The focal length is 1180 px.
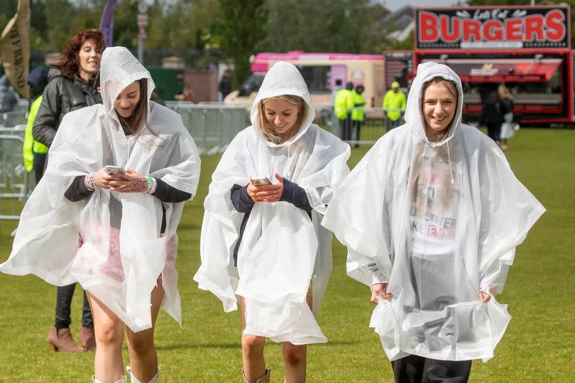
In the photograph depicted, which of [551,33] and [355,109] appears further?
[551,33]

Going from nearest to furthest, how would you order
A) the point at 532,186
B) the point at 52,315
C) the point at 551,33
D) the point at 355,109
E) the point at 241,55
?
the point at 52,315, the point at 532,186, the point at 355,109, the point at 551,33, the point at 241,55

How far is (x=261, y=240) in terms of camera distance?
18.4 ft

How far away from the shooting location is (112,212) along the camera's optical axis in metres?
5.60

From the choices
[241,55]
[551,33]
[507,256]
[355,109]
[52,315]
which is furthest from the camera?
[241,55]

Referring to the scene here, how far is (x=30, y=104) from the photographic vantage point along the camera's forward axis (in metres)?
12.1

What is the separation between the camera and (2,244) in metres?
12.9

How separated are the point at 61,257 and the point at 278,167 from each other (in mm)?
1159

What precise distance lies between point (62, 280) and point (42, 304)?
4.01 m

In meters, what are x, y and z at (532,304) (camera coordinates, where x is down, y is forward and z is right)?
(0.92, 9.62, 1.99)

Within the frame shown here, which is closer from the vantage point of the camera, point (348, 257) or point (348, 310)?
point (348, 257)

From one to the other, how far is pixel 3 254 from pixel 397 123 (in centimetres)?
1776

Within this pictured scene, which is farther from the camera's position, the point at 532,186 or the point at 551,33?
the point at 551,33

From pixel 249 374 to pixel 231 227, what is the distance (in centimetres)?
71

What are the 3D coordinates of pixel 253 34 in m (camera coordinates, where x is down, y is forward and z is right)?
(-7.77, 58.44, -1.70)

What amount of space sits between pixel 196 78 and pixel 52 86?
5257cm

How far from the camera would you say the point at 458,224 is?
5.09 m

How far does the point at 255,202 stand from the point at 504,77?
3509cm

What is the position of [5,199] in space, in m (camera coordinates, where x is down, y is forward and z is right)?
(0.11, 17.12, -4.09)

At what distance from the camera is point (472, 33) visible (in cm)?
4106

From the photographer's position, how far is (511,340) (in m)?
8.22

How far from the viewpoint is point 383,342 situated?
522cm

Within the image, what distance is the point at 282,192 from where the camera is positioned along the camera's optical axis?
5418mm
